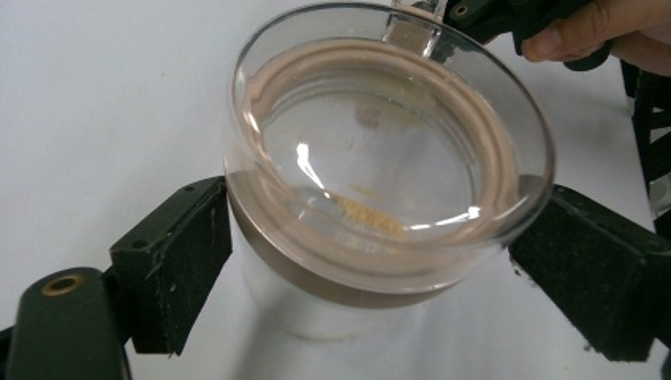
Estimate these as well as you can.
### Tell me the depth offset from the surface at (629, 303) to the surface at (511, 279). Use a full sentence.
The surface at (511, 279) sits deeper in the scene than the surface at (629, 303), by 11.5 cm.

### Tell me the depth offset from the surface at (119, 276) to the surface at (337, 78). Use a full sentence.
The surface at (337, 78) sits deeper in the scene than the surface at (119, 276), by 3.1 cm.

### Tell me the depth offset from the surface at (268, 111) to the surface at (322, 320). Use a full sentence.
The surface at (322, 320) sits deeper in the scene than the surface at (268, 111), by 6.8 cm.

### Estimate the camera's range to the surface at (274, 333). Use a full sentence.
Relative to the camera, the surface at (274, 333) sits at a depth of 15.0 cm.

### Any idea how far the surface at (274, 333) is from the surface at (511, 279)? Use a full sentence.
distance from the surface at (274, 333) to the surface at (511, 279) is roughly 12.6 cm

